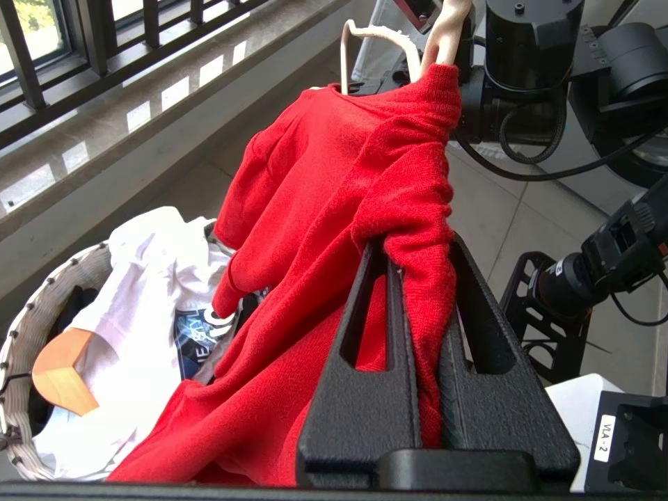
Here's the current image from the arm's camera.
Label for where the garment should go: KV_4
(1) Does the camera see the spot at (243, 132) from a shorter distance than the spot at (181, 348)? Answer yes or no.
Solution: no
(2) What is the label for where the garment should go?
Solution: KV_4
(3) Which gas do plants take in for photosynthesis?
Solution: Carbon dioxide
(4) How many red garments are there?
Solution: There is one red garment.
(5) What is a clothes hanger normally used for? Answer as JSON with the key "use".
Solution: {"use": "hanging up clothes"}
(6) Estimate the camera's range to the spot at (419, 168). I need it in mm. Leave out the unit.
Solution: 125
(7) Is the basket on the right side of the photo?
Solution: No, it's on the left.
